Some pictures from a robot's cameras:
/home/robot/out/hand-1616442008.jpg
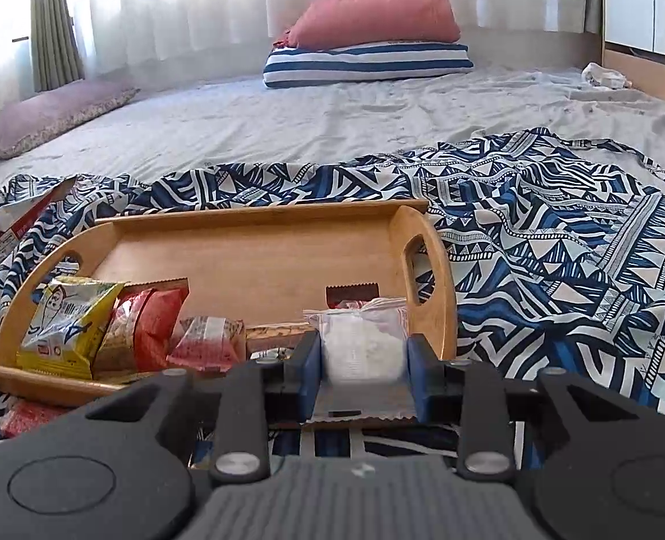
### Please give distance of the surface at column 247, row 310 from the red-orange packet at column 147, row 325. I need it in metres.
~0.083 m

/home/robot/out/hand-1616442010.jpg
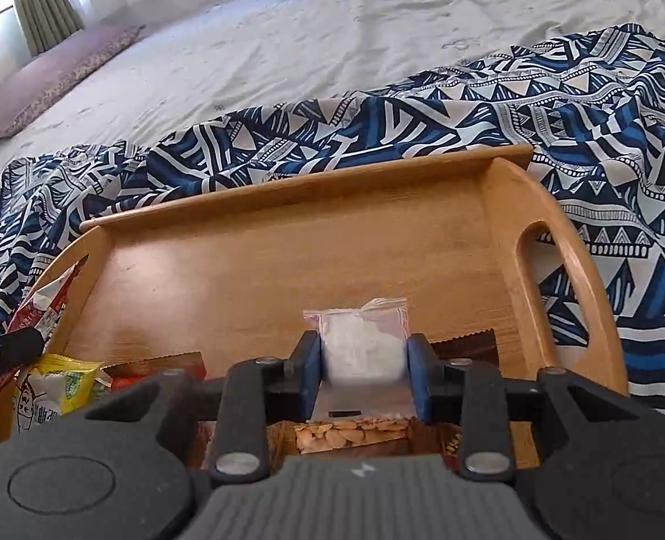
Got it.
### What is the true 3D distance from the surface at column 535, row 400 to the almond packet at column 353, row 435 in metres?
~0.102 m

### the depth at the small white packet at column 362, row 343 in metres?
~0.133 m

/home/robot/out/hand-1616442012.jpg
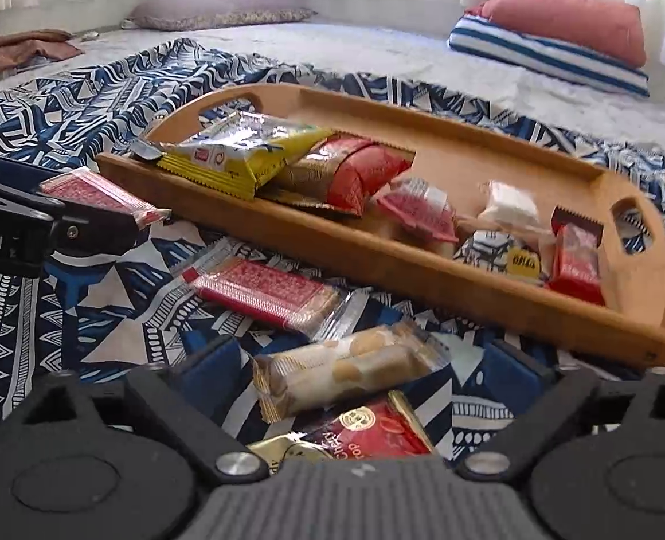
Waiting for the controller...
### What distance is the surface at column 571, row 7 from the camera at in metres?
~0.955 m

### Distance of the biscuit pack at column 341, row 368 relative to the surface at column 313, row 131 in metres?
~0.153 m

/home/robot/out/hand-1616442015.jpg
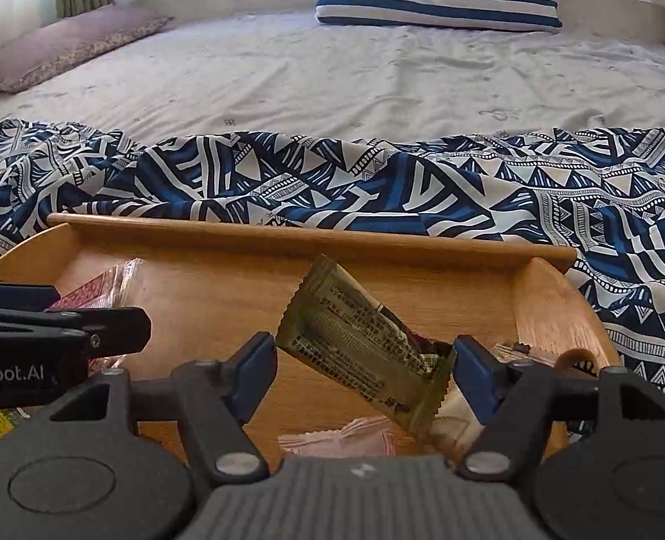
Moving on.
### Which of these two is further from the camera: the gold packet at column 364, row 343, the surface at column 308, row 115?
The surface at column 308, row 115

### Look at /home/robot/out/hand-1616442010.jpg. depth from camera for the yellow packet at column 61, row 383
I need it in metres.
~0.184 m

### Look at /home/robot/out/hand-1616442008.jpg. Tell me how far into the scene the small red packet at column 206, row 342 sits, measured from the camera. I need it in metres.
~0.253 m

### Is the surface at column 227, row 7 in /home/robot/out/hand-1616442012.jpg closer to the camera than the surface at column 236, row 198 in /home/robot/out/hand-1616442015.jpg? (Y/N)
N

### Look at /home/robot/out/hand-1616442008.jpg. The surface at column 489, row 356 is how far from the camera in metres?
~0.245 m

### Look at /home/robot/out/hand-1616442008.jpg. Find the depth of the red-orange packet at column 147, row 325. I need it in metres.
~0.257 m

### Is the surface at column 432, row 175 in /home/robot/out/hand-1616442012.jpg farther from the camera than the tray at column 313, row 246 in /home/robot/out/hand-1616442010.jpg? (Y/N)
Y

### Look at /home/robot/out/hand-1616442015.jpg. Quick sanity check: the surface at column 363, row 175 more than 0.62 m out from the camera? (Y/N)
N

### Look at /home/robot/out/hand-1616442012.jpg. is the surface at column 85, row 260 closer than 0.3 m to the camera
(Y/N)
Y

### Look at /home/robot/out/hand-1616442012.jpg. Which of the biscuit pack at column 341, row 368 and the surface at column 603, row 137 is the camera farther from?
The surface at column 603, row 137

